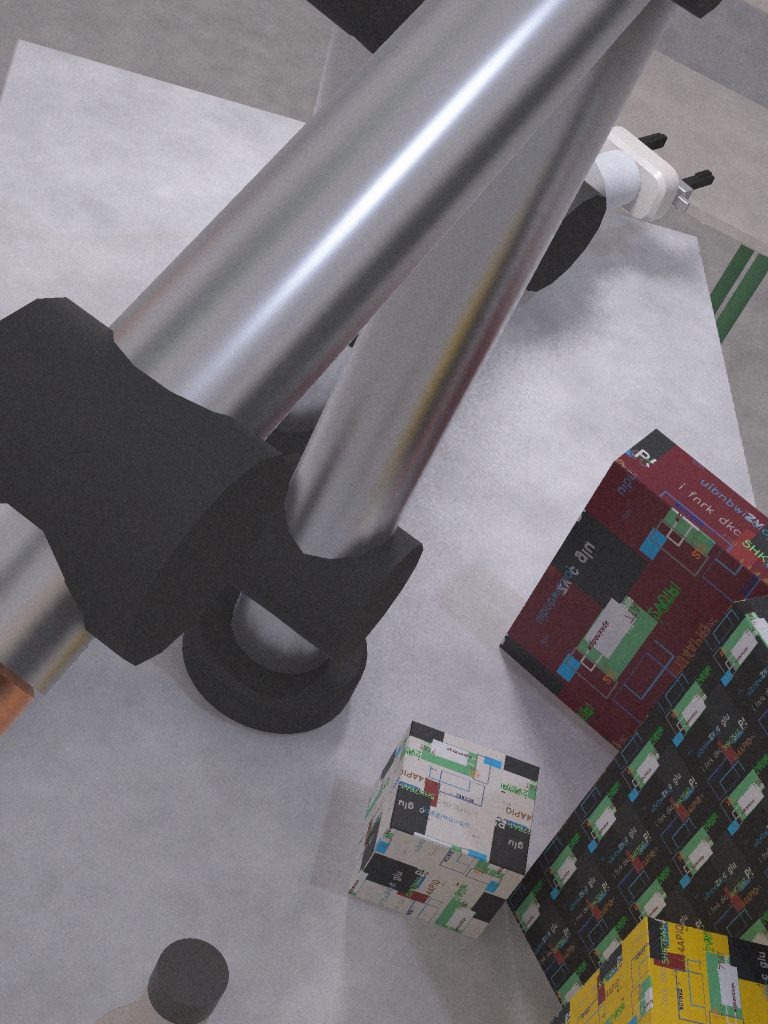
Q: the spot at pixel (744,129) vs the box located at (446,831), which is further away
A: spot at pixel (744,129)
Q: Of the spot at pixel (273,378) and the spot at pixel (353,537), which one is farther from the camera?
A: spot at pixel (353,537)
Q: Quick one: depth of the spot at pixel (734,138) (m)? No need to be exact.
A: 2.74
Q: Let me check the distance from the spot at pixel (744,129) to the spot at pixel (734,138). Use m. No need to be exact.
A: 0.05
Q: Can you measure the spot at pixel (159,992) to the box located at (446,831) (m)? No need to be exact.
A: 0.31
